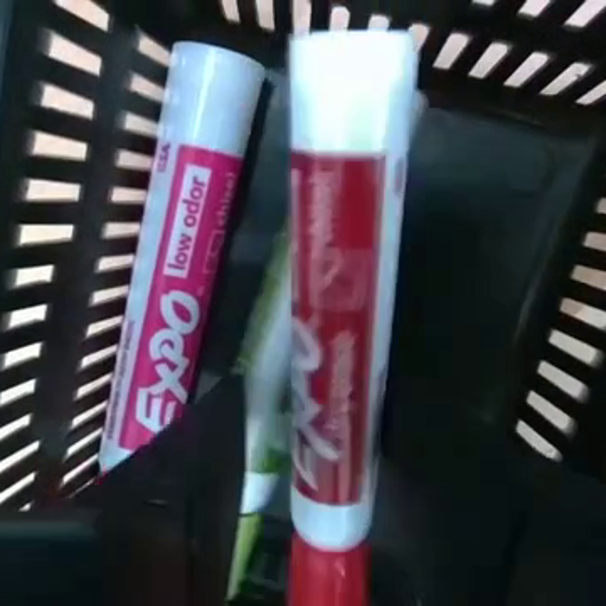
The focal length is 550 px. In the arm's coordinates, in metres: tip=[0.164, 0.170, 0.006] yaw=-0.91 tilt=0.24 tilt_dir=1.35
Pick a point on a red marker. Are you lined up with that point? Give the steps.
Red marker: pixel (335, 320)
Where the gripper would land: (318, 403)
Gap right in the image ≈ 0.004 m
Gap up in the image ≈ 0.021 m
Image right, in the arm's axes = (cos(yaw), sin(yaw)) = (cos(-0.91), sin(-0.91)) = (0.614, -0.790)
Image up, in the arm's axes = (-sin(yaw), cos(yaw)) = (0.790, 0.614)
Move = gap right * image right + gap up * image up = 0.004 * (0.614, -0.790) + 0.021 * (0.790, 0.614) = (0.019, 0.010) m
Goal = tip + move = (0.164, 0.170) + (0.019, 0.010) = (0.183, 0.180) m
Length of the move = sqrt(0.019^2 + 0.010^2) = 0.021 m
Lined up (within 0.02 m)? 0.021 >= 0.02, so no
